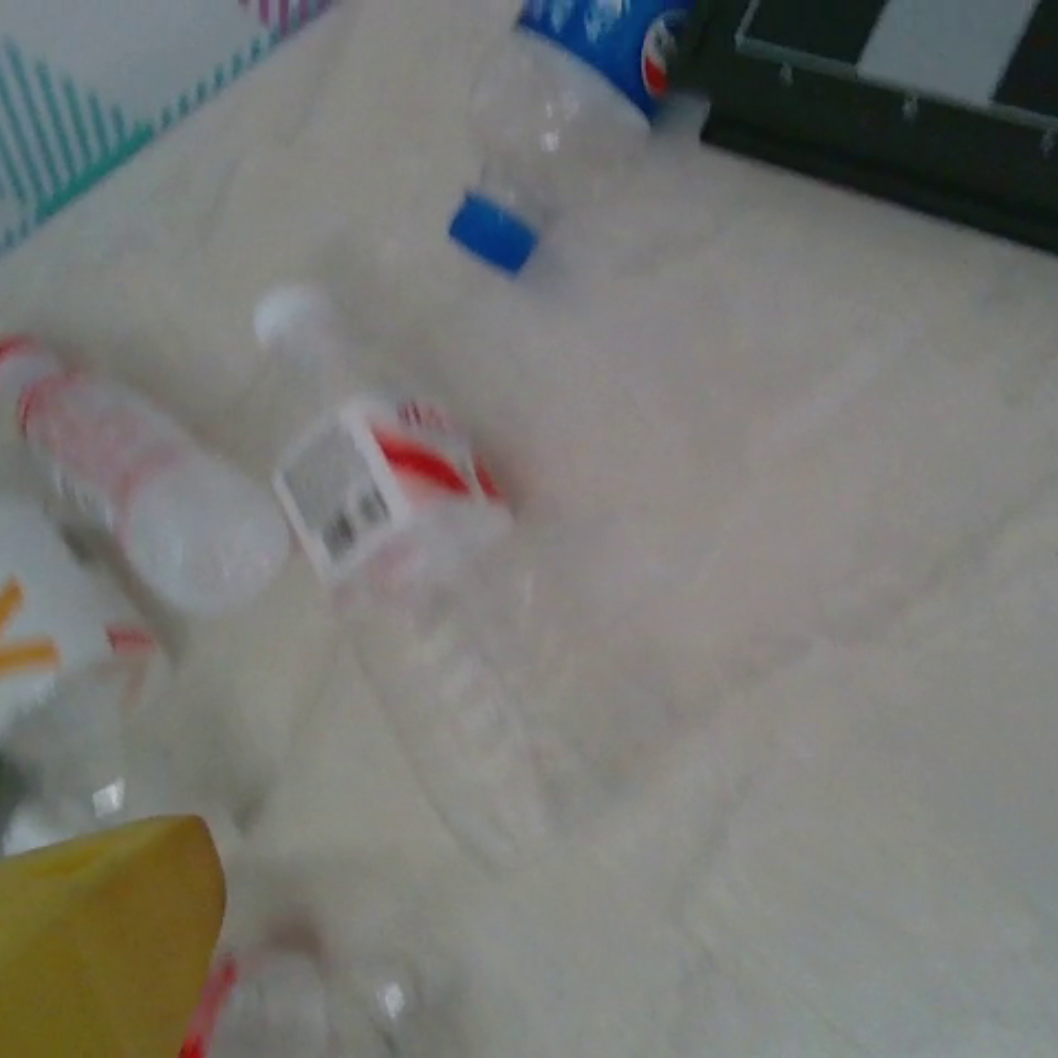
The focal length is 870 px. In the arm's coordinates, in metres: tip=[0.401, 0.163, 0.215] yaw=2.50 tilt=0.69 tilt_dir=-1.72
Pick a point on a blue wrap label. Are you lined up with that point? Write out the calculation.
Blue wrap label: pixel (627, 38)
Where the gripper would land if it went straight down: (870, 719)
Gap right in the image ≈ -0.060 m
Gap up in the image ≈ 0.215 m
Image right, in the arm's axes = (cos(yaw), sin(yaw)) = (cos(2.50), sin(2.50)) = (-0.801, 0.598)
Image up, in the arm's axes = (-sin(yaw), cos(yaw)) = (-0.598, -0.801)
Move = gap right × image right + gap up × image up = -0.060 × (-0.801, 0.598) + 0.215 × (-0.598, -0.801) = (-0.081, -0.208) m
Goal = tip + move = (0.401, 0.163) + (-0.081, -0.208) = (0.320, -0.045) m
Length of the move = √((-0.081)² + (-0.208)²) = 0.223 m
Lined up (within 0.02 m)? 0.223 ≥ 0.02, so no
